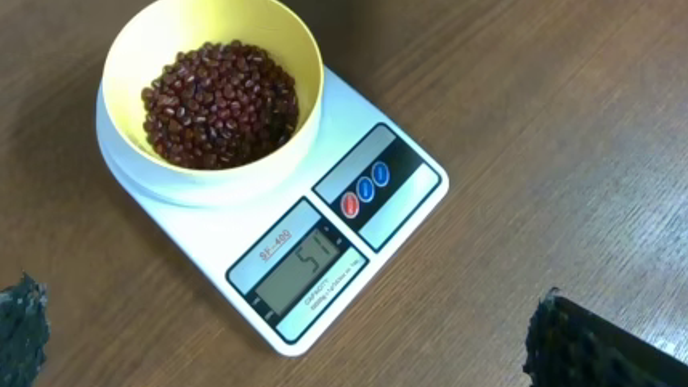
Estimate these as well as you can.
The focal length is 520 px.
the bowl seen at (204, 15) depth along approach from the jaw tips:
25.0 centimetres.
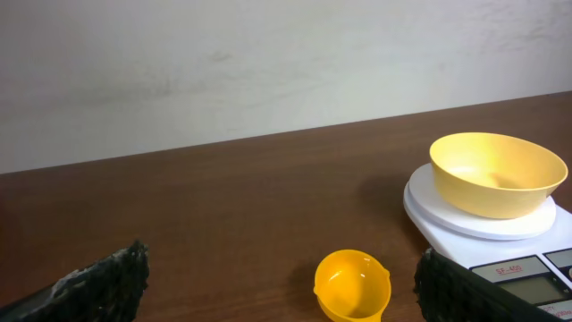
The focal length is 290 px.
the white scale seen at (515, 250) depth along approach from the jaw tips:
13.6 centimetres.
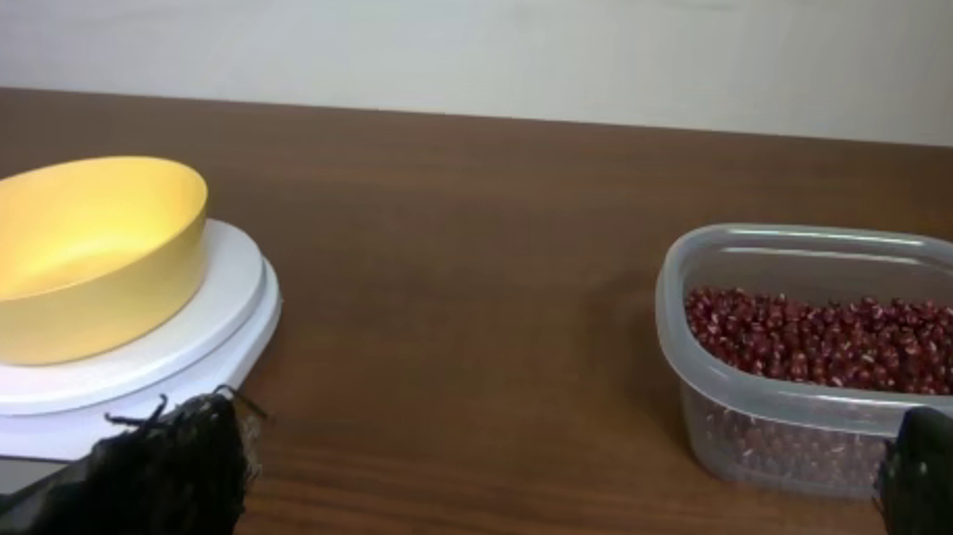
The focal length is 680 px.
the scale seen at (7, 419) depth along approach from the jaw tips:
13.9 centimetres.
